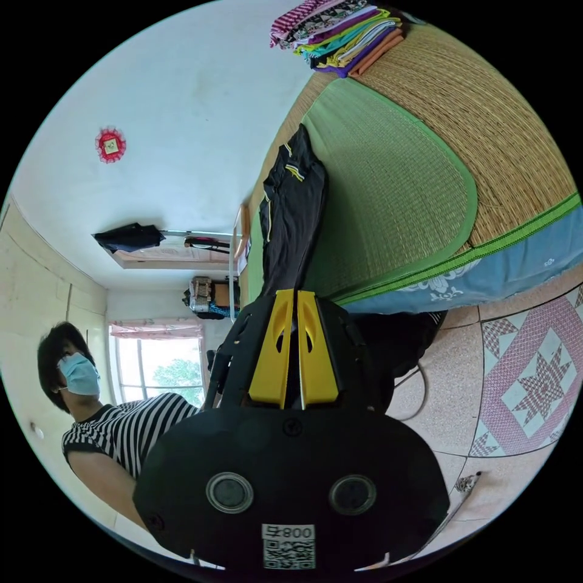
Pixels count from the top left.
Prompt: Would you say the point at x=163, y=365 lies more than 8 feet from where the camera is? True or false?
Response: True

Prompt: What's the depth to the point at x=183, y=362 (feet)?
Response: Roughly 10.9 feet

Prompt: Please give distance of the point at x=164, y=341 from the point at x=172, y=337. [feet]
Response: Roughly 0.8 feet

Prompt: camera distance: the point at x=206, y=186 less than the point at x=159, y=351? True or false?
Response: True

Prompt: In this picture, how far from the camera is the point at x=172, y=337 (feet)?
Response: Roughly 10.6 feet

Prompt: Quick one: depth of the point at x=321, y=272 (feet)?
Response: Roughly 1.5 feet

